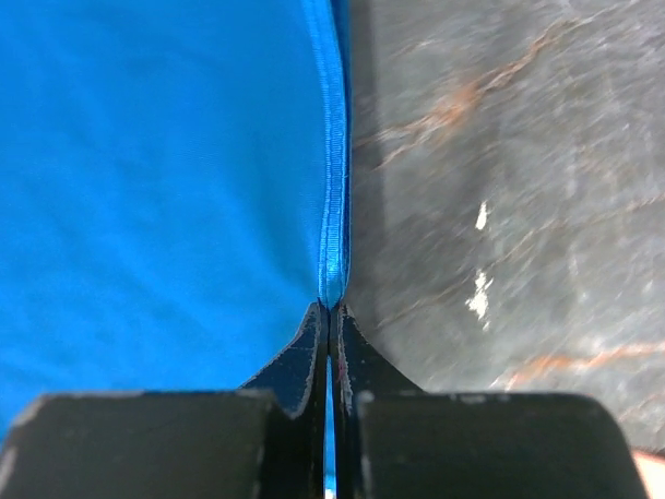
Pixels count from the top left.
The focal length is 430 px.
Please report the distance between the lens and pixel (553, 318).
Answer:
0.150 metres.
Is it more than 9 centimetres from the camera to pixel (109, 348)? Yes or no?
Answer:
Yes.
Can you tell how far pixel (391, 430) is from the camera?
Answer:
0.032 metres.
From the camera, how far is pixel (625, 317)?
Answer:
0.144 metres.
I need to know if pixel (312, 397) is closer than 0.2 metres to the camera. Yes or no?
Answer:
Yes.
